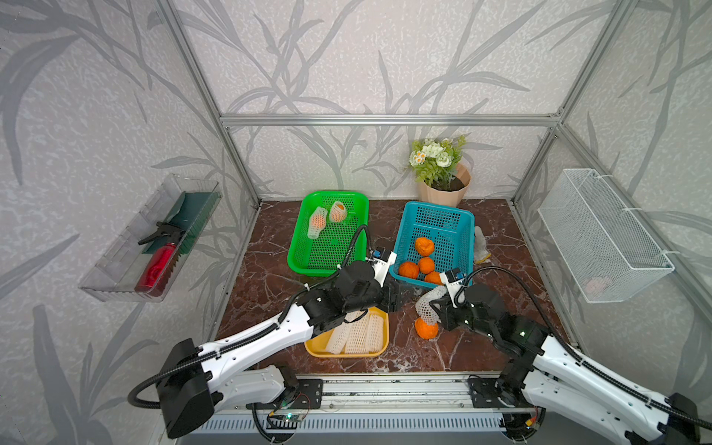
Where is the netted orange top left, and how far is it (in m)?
(318, 218), 1.069 m
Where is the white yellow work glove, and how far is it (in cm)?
(482, 254), 104.0 cm
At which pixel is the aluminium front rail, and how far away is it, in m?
(339, 394), 0.761 m
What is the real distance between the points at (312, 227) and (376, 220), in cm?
26.9
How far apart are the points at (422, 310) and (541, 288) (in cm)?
48.2
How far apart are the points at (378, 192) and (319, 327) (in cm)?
80.7
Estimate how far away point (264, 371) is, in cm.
61.2
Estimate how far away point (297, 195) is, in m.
1.259
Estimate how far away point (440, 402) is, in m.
0.741
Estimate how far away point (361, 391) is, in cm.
76.3
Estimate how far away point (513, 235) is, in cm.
111.4
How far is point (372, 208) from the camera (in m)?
1.199
